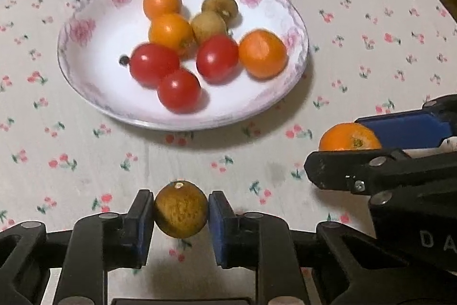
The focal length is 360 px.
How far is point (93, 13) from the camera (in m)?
0.284
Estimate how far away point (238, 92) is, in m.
0.251
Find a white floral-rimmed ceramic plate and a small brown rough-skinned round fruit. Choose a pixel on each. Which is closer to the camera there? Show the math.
White floral-rimmed ceramic plate: pixel (88, 44), depth ≈ 27.1 cm
Small brown rough-skinned round fruit: pixel (181, 209), depth ≈ 14.4 cm
Depths: 14.4 < 27.1
Closer: small brown rough-skinned round fruit
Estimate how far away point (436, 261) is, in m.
0.075
